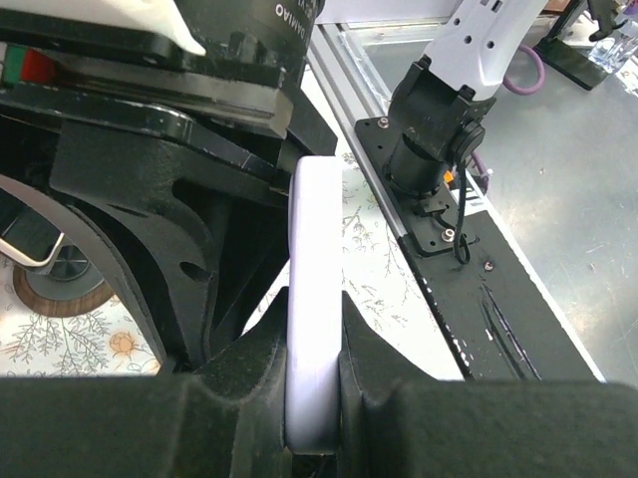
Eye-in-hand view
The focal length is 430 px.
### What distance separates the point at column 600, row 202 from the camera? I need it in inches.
It's 21in away.

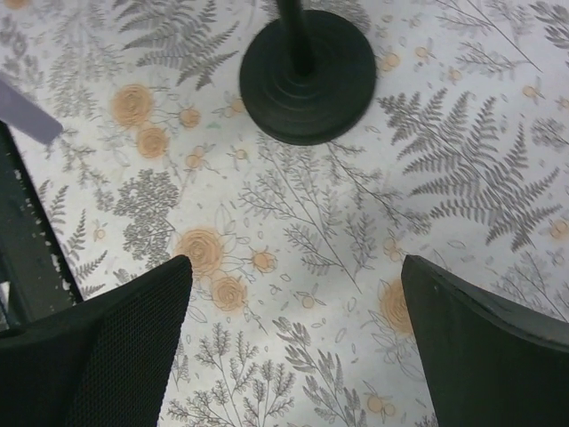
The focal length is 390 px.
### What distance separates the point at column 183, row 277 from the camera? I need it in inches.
It's 6in away.

